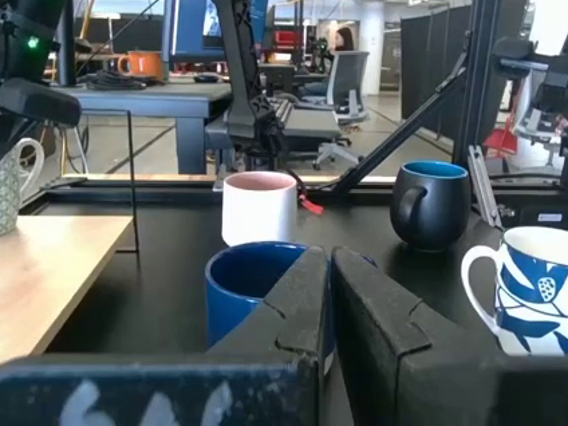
[request] For someone standing behind the camera and facing the same way, is the dark blue mug located at 248,267 to their left or right of the blue-and-white leaf-print mug located at 557,265?
[reply] left
[request] A card covers exactly one half of the image, left or right. Which half must it be if the blue-and-white leaf-print mug located at 557,265 is hidden?
[reply] right
[request] Coming at the dark blue mug located at 248,267 from the side opposite the gripper: is that from the right or left in the image?
[reply] left
[request] If a perception system reported the handle located at 480,251's side relative to the gripper in the camera view without error, which side would it report, left or right?
[reply] right
